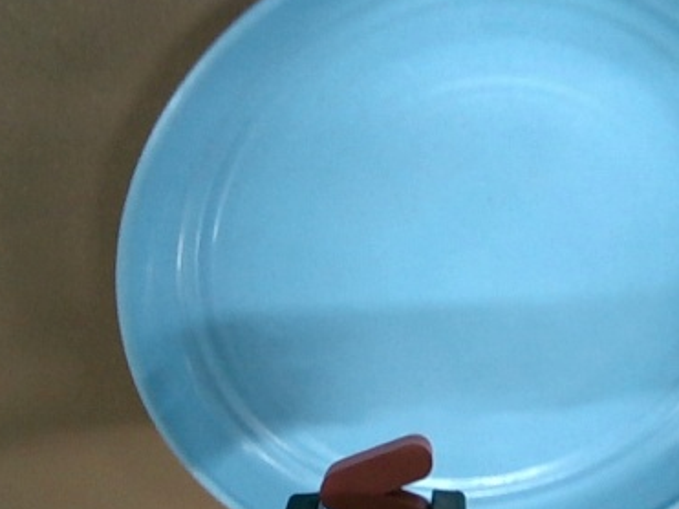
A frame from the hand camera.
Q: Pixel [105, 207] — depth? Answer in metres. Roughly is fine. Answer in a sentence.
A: Pixel [105, 207] sits 0.20 m from the camera.
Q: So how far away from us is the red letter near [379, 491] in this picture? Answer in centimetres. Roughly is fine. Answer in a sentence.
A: From the lens, the red letter near [379, 491] is about 15 cm away.
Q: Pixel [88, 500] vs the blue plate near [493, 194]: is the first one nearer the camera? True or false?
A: false
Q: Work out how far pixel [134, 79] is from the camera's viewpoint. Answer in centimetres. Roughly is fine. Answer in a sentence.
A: Pixel [134, 79] appears at a camera distance of 18 cm.
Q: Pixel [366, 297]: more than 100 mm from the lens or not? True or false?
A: true
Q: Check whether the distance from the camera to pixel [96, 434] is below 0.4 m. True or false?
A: true
